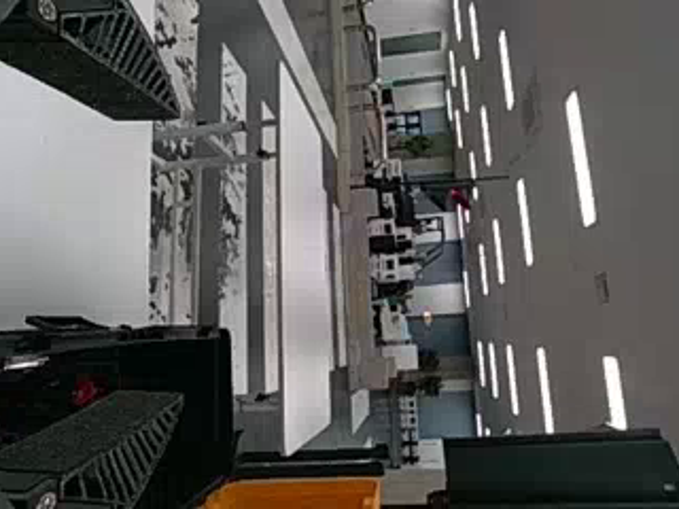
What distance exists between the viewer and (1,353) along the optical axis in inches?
10.67

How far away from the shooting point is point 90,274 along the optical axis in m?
0.547

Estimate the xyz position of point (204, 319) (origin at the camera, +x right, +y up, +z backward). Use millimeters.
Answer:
(-690, -333, -2394)

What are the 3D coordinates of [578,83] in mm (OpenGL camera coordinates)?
(2203, 1577, -4153)

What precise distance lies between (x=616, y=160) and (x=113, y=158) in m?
3.846

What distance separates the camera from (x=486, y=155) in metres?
8.277

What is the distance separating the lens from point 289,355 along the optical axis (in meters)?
1.329

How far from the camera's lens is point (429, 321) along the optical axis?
399.62 inches

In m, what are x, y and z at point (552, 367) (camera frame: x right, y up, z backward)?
(2.547, -1.356, -5.409)

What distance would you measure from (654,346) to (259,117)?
10.637 feet

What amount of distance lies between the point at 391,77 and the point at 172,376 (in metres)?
9.759

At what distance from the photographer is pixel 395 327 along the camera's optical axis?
877.8 cm

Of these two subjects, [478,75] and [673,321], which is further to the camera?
[478,75]

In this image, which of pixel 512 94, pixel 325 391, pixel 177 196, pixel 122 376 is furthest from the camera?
pixel 512 94

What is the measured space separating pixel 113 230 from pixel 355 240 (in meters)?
6.544

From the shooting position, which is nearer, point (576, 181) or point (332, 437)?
point (576, 181)

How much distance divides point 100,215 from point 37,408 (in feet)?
0.769

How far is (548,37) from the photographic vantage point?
485.0cm

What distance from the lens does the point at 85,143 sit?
559 millimetres

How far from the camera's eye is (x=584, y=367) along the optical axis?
14.499 ft

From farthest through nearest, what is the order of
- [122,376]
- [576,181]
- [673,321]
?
[576,181] → [673,321] → [122,376]

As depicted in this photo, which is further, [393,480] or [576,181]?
[576,181]

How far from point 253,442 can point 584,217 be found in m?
3.370
